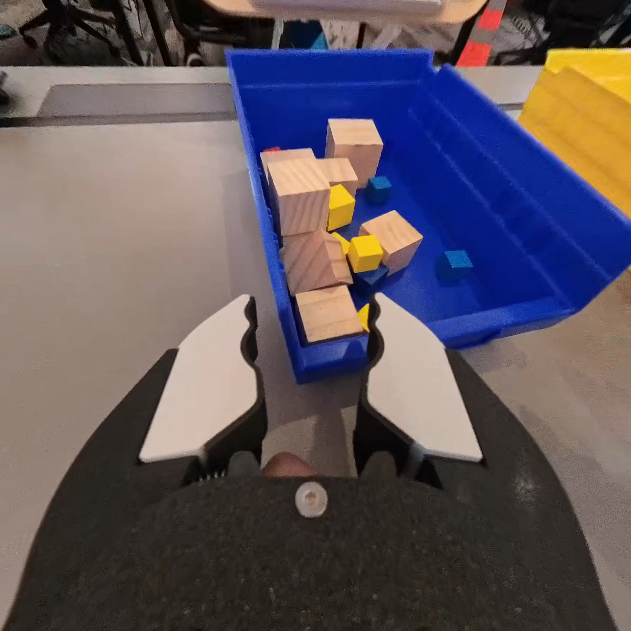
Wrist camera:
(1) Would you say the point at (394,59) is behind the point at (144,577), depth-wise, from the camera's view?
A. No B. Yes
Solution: B
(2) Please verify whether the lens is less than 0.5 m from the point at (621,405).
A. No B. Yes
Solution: B
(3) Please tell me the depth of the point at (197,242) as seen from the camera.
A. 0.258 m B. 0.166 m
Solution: A
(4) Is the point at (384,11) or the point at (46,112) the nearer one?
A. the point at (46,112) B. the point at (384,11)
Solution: B
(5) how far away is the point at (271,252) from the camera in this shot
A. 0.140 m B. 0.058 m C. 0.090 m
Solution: A
